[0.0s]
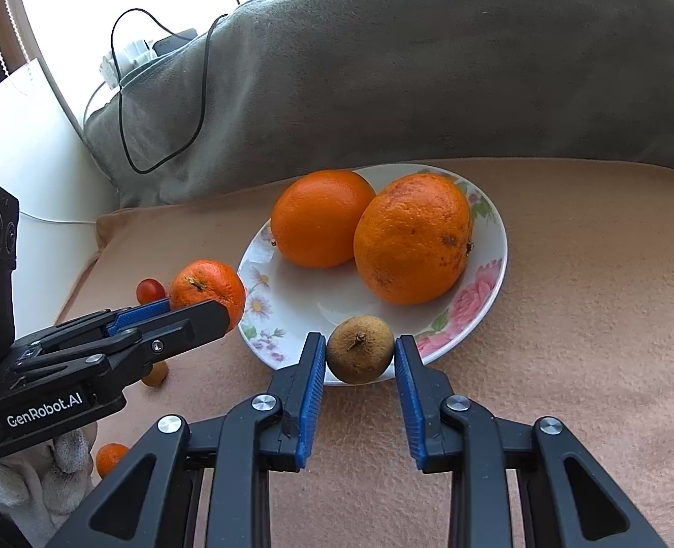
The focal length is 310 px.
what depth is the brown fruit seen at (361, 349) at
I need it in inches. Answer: Approximately 4.4 in
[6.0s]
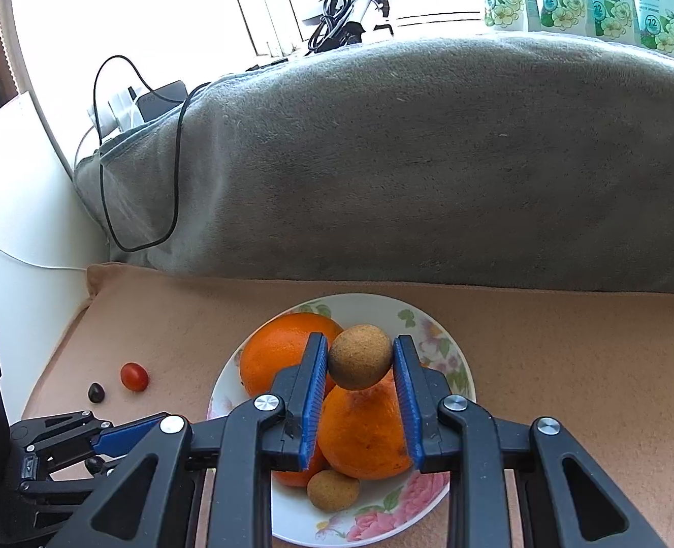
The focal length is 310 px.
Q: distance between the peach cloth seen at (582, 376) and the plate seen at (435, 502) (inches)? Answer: Approximately 5.0 in
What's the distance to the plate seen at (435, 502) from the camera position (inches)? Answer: Approximately 4.7 in
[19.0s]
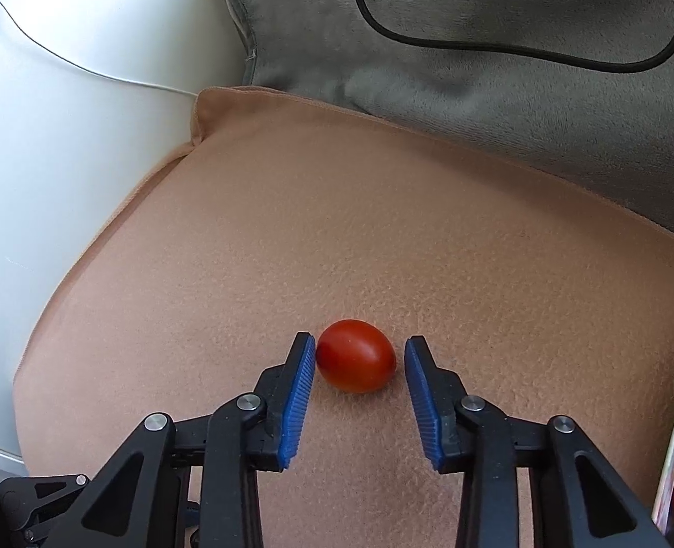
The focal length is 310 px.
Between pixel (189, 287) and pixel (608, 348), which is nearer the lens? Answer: Pixel (608, 348)
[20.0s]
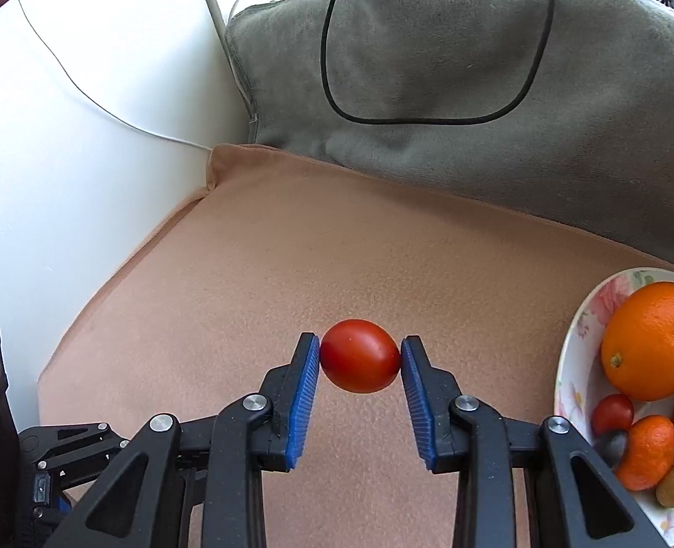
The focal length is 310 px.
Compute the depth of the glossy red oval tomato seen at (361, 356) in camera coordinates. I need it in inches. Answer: Approximately 4.4 in
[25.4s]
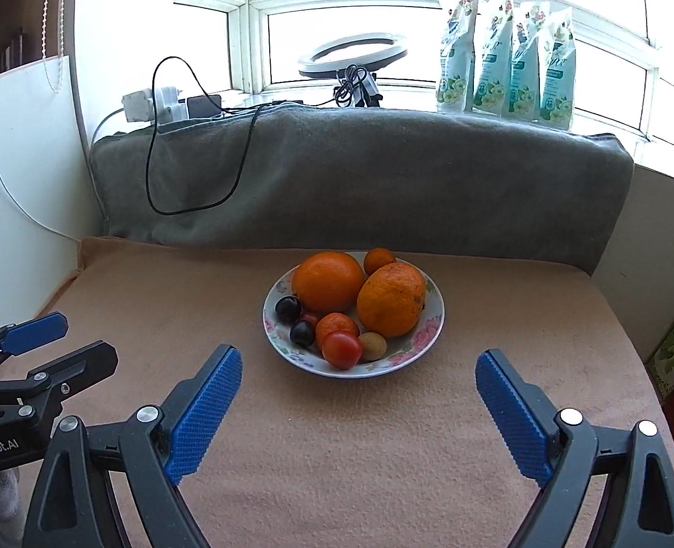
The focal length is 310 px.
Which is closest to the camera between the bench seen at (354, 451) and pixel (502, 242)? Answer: The bench seen at (354, 451)
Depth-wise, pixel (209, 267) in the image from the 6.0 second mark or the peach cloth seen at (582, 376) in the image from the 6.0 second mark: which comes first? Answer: The peach cloth seen at (582, 376) in the image from the 6.0 second mark
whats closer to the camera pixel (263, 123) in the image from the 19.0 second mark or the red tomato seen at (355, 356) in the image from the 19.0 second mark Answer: The red tomato seen at (355, 356) in the image from the 19.0 second mark
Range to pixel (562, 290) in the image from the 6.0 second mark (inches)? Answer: Approximately 7.6 in
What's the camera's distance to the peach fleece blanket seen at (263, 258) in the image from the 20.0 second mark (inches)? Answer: Approximately 10.6 in
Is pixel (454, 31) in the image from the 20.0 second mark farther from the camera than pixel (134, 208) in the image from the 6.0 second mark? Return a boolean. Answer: False
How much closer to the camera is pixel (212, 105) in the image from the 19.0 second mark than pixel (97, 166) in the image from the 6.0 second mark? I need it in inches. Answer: 2.1 in
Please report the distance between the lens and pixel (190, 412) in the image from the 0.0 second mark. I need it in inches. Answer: Approximately 7.4 in
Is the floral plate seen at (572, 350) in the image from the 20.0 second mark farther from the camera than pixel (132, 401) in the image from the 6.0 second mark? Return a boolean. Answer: False
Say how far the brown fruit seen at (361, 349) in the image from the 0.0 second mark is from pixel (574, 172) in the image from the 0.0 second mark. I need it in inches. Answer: Approximately 8.9 in
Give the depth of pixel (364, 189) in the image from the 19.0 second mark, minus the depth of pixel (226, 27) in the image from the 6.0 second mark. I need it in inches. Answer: -19.0 in
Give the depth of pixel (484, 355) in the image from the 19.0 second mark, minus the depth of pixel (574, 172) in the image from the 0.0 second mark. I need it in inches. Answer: -2.8 in
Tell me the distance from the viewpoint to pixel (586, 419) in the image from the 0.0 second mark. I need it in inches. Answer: Approximately 4.0 in
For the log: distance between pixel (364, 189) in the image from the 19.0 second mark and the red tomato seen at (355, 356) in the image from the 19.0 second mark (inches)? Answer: Approximately 4.3 in
